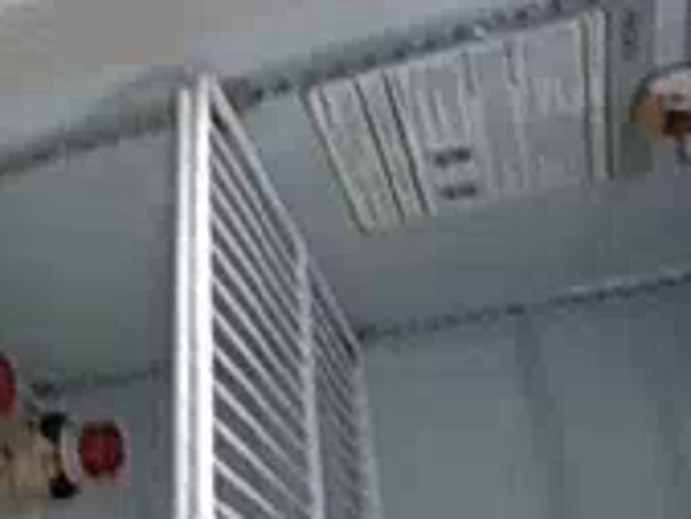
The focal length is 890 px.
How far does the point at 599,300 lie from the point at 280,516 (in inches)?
13.51

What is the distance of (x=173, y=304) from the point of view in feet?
2.064

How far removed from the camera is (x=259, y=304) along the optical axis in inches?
18.43

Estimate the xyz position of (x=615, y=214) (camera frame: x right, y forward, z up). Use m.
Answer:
(0.158, 0.586, 0.026)

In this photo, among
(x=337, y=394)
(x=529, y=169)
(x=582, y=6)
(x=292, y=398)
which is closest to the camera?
(x=582, y=6)

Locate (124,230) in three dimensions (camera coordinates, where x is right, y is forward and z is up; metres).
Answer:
(-0.140, 0.551, 0.019)

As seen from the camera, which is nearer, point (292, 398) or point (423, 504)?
point (292, 398)

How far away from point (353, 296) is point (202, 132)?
0.266 meters

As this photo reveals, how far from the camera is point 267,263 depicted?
493 millimetres

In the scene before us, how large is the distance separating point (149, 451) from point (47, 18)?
1.334 ft

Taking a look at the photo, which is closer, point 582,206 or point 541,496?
point 582,206

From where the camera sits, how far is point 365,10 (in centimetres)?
42.5

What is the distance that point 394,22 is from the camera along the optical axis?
434 millimetres

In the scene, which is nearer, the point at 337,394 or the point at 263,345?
the point at 263,345

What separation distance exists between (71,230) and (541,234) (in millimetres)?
297

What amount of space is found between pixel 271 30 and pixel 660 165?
247mm

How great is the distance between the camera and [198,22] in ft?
1.372

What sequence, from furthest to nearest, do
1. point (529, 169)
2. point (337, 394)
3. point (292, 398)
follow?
point (337, 394), point (529, 169), point (292, 398)

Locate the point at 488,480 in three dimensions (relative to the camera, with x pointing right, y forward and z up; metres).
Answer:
(0.097, 0.648, -0.157)

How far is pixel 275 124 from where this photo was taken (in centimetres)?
48.3

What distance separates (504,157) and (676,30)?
10.5 centimetres

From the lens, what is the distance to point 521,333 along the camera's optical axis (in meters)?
0.690

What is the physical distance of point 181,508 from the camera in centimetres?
30.6
